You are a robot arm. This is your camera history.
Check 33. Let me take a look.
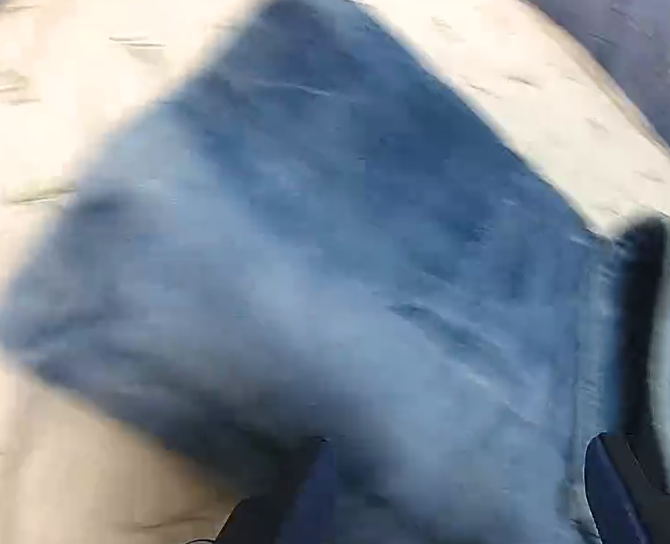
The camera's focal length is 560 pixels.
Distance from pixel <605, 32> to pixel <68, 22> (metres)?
0.416 meters
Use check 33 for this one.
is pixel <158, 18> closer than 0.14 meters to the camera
no
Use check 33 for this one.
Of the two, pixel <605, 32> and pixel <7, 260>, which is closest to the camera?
pixel <7, 260>
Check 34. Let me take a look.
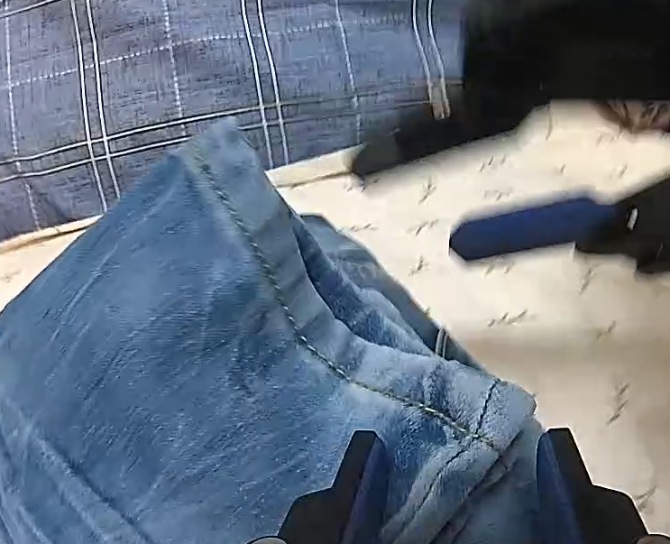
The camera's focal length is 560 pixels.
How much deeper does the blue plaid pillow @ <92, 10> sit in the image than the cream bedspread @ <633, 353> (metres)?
0.202 meters
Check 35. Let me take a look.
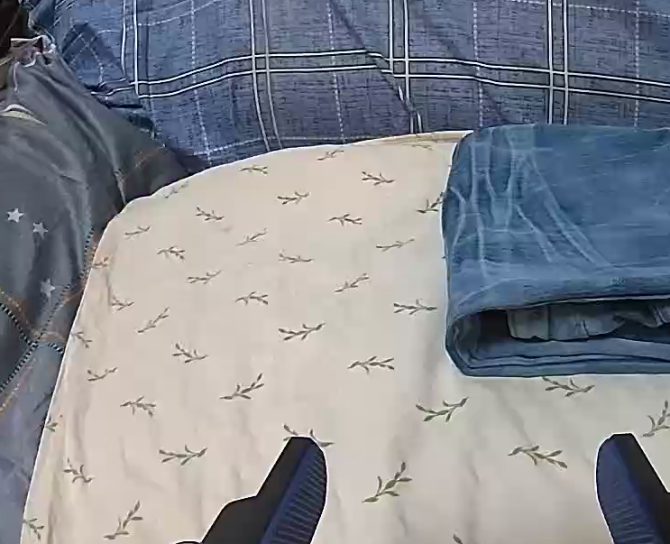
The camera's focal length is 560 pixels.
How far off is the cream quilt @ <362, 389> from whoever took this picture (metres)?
0.305 meters
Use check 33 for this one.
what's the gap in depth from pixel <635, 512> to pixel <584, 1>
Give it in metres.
0.330 meters
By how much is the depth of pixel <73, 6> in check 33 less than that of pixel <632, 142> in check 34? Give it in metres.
0.205 meters
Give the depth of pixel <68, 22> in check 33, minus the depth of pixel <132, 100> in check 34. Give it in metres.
-0.231 meters
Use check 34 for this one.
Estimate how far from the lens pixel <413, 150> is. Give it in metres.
0.166 meters
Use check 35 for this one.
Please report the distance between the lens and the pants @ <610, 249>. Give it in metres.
0.288 meters
